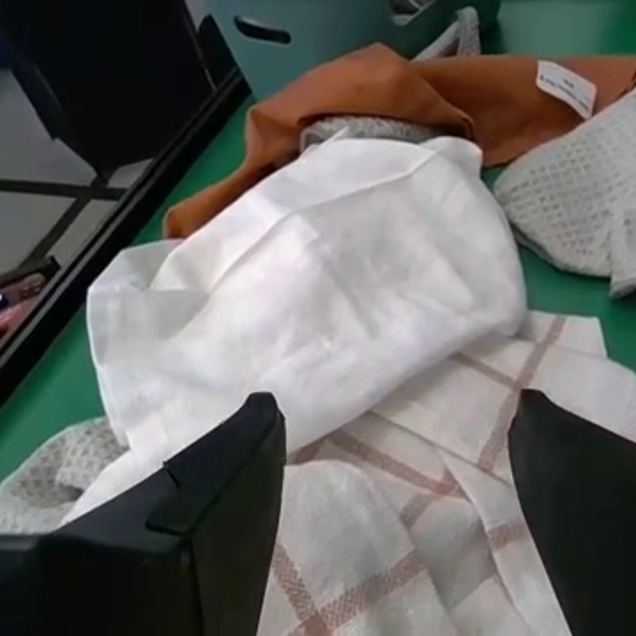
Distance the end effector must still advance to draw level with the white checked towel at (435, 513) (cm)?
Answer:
Around 7.6 cm
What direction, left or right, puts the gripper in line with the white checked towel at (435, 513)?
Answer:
Right
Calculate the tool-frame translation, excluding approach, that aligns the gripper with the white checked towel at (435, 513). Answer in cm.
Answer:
2.3 cm right / 8.1 cm down
